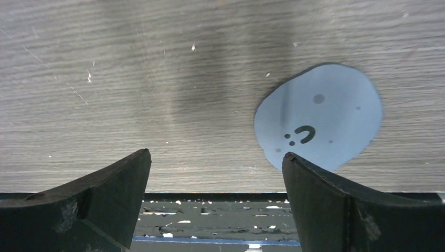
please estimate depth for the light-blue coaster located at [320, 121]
15.7cm
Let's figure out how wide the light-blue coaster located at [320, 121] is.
8.5cm
